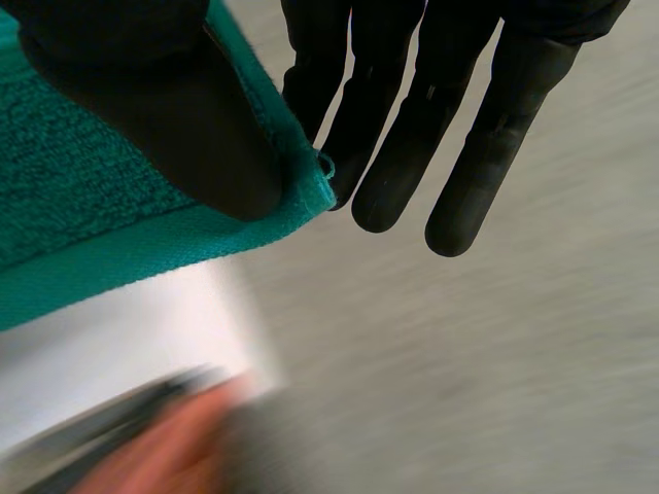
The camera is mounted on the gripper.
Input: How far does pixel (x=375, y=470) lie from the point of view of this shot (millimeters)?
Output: about 659 millimeters
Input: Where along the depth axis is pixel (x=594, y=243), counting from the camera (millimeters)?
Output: about 551 millimeters
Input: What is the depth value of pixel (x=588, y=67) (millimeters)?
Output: about 512 millimeters
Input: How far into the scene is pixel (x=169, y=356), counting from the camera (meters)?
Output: about 0.44 meters
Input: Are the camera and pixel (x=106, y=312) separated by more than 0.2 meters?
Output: yes
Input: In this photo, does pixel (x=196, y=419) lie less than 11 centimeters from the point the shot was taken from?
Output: no
